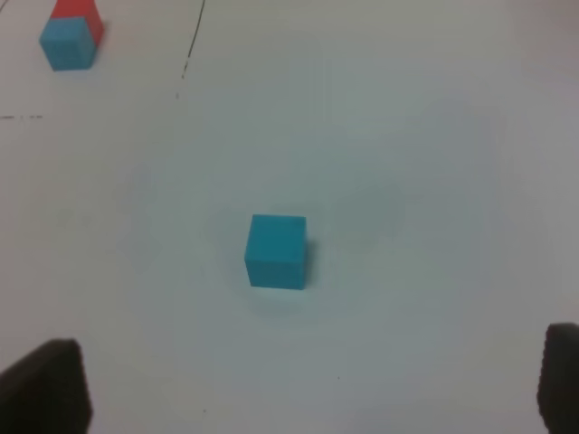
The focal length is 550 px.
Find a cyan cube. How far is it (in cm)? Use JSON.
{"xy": [276, 241], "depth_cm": 39.0}
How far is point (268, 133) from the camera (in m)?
0.518
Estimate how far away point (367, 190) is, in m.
0.470
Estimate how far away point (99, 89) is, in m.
0.564
